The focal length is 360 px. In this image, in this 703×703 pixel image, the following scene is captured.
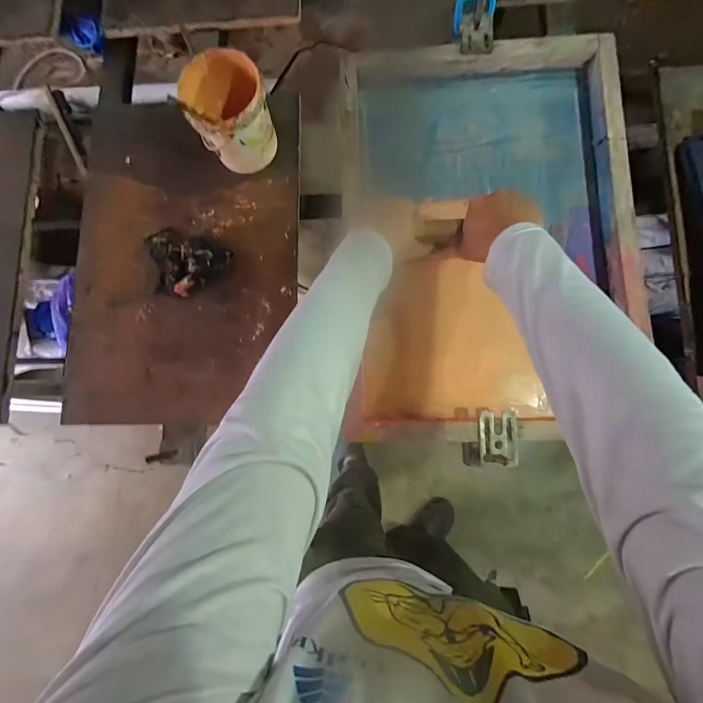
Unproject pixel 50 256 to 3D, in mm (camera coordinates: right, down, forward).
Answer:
(-1165, -369, 1388)

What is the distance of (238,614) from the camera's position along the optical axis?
0.187 m

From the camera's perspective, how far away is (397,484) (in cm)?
143.4

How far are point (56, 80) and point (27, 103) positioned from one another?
199mm

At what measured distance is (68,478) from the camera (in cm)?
147.8

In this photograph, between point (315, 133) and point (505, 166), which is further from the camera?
point (315, 133)

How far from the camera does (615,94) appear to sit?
1.871ft

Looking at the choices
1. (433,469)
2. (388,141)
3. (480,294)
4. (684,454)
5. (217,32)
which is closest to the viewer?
(684,454)

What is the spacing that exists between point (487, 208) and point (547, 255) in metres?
0.130

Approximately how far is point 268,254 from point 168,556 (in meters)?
0.513

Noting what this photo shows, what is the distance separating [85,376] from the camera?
62.1 cm

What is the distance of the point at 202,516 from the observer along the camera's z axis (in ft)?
0.709

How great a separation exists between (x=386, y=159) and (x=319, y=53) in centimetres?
104.8

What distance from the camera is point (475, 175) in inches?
24.29

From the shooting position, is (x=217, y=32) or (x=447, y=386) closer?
(x=447, y=386)

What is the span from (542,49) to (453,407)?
62.5 centimetres

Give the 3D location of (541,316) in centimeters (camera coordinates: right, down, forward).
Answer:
(18.4, -3.4, 34.8)

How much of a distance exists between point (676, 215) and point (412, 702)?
2.479ft

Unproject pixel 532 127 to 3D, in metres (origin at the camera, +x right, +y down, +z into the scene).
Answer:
(0.314, -0.388, 0.621)

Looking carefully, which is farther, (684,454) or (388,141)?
(388,141)

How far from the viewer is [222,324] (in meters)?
0.609

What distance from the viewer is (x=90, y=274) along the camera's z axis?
64.8 centimetres

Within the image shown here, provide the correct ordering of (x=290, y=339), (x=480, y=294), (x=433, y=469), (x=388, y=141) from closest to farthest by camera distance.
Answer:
(x=290, y=339) → (x=480, y=294) → (x=388, y=141) → (x=433, y=469)
